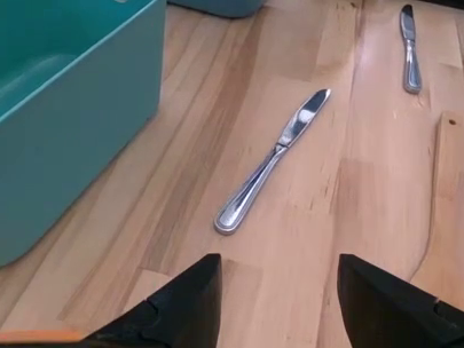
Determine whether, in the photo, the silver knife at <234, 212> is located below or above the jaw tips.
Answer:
In the photo, the silver knife at <234, 212> is above the jaw tips.
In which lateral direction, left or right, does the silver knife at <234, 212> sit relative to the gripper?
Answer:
The silver knife at <234, 212>? left.
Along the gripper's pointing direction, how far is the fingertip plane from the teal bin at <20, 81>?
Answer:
28.8 cm in the pointing direction.
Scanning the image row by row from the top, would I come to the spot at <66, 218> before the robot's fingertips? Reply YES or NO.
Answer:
YES.
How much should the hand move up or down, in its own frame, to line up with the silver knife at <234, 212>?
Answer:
You'd move 4.9 cm down.
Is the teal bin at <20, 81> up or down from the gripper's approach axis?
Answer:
Go up.
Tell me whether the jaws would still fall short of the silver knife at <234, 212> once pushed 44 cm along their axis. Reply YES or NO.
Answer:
NO.
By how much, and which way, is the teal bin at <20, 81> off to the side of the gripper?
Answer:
23.7 cm left or so.
